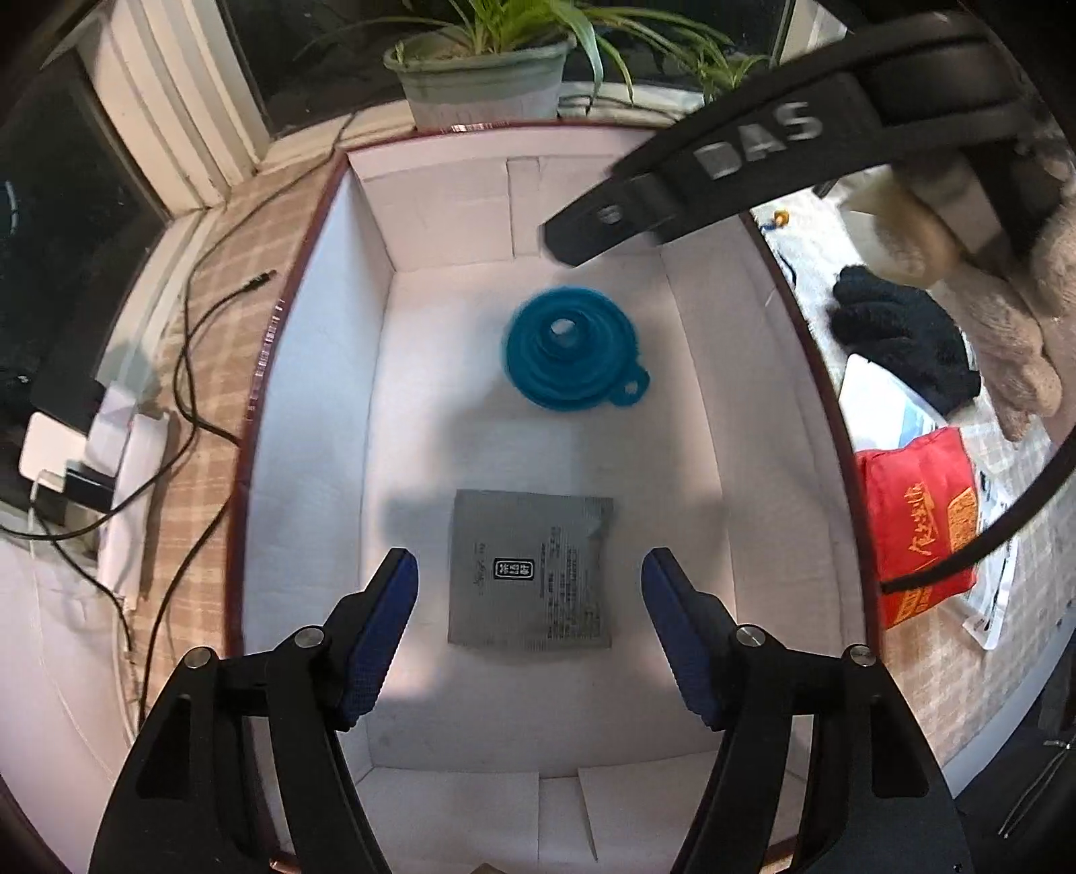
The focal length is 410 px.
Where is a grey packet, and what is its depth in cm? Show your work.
Location: (531, 568)
Opposite edges: (450, 569), (601, 573)
Size in pixels = sqrt((601 - 450)**2 + (573 - 569)**2) = 151 px
Physical size ~ 7.0 cm
Depth = focal length * physical size / size in pixels = 410 * 7.0 / 151 = 19.0 cm
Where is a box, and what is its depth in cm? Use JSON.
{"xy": [316, 376], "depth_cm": 15.2}
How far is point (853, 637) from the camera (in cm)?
8.5
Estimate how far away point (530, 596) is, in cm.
17.9
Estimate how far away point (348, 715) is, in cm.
6.0
